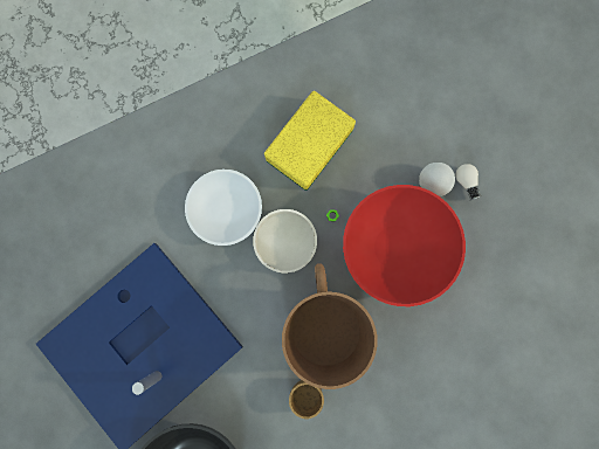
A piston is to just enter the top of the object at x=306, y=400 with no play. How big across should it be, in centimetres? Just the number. 3
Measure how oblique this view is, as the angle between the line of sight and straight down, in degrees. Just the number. 7
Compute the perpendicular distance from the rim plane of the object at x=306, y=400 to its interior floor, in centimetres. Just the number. 3
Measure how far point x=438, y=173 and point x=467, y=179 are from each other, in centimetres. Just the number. 4
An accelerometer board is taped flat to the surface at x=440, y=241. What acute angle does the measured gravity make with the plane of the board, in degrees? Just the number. 42
